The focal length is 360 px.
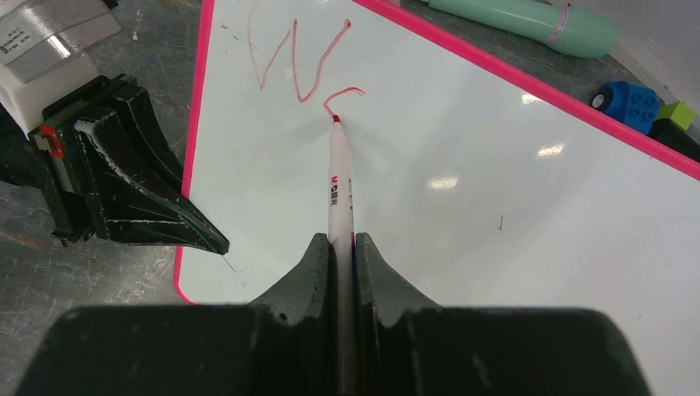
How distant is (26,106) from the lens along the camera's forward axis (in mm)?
171

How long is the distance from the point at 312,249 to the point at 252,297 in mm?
204

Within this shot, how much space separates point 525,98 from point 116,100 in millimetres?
220

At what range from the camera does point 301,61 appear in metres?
0.17

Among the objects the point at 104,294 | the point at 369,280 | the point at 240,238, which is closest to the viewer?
the point at 369,280

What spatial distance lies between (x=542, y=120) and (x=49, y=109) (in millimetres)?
245

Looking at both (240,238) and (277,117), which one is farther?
(240,238)

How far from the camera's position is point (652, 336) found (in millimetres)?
216

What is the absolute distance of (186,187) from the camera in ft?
0.79

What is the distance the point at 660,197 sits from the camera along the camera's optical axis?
168 millimetres

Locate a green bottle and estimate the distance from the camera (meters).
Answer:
[520,21], 0.374 meters

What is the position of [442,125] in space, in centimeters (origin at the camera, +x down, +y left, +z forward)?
(-3.6, -4.5, 17.3)

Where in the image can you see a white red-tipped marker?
(339, 190)

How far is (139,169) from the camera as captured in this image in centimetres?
21.8

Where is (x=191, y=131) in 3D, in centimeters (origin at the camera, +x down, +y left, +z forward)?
(-4.0, 9.3, 21.1)

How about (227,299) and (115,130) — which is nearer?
(115,130)

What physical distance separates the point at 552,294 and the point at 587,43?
0.991 feet

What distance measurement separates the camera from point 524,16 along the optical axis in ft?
1.22

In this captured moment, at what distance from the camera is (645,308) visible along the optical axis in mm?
206
